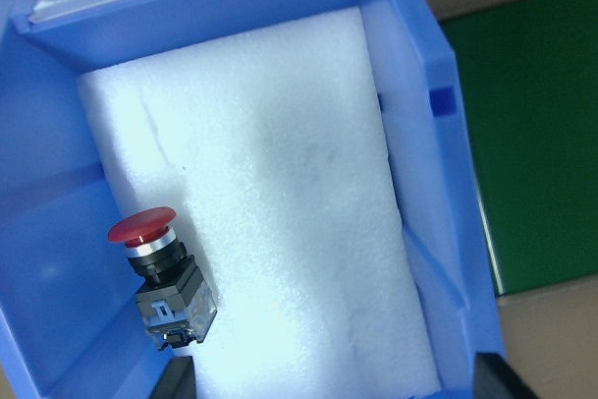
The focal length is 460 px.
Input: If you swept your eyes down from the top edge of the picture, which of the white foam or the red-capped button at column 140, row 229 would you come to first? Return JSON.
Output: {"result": "the white foam"}
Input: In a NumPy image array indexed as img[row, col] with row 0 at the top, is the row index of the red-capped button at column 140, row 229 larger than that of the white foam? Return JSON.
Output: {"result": "yes"}
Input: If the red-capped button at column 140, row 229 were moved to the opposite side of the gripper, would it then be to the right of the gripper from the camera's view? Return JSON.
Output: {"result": "yes"}
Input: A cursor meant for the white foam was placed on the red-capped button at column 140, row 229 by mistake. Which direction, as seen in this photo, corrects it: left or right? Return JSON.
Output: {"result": "right"}
